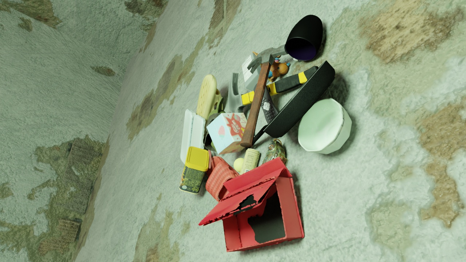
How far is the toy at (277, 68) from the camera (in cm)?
97.4
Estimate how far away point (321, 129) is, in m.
0.657
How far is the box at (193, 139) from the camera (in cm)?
122.0
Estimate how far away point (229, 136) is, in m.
0.915
